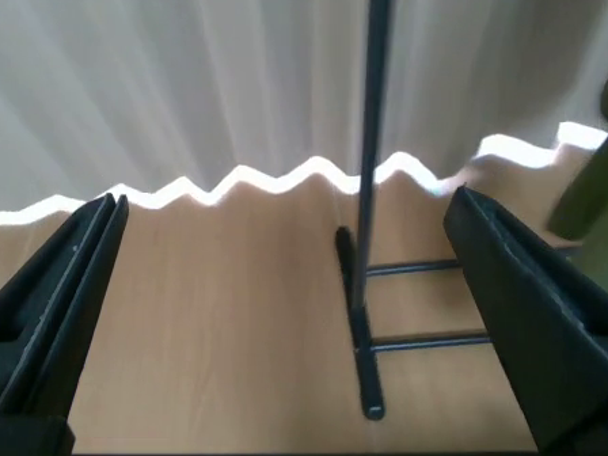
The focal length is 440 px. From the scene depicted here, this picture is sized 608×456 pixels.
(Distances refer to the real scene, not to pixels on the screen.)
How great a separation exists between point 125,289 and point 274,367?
1.229 feet

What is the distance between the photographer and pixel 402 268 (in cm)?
88.1

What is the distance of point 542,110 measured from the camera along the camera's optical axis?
3.098 ft

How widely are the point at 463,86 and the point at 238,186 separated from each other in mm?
521

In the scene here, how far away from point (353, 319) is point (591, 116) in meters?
0.648

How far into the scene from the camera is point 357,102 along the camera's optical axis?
2.847 feet

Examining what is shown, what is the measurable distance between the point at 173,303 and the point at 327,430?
0.391 m

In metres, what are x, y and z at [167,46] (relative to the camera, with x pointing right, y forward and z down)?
(-0.236, 0.740, -0.313)

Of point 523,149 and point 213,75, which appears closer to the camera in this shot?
point 213,75

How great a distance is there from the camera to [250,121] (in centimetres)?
89.3

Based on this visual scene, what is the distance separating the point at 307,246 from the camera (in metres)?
0.944

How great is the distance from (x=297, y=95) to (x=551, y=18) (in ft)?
1.443

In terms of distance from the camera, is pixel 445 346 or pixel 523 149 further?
pixel 523 149

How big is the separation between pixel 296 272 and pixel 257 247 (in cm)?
10.7

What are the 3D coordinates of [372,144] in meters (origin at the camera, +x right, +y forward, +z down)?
(0.071, 0.489, -0.090)

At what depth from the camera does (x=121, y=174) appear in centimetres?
98.4

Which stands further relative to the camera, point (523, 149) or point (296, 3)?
point (523, 149)

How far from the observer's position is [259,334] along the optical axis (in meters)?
0.845

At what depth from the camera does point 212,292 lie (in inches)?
35.65

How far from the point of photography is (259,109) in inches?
34.25

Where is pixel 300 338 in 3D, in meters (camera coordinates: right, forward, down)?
(-0.010, 0.832, 0.206)
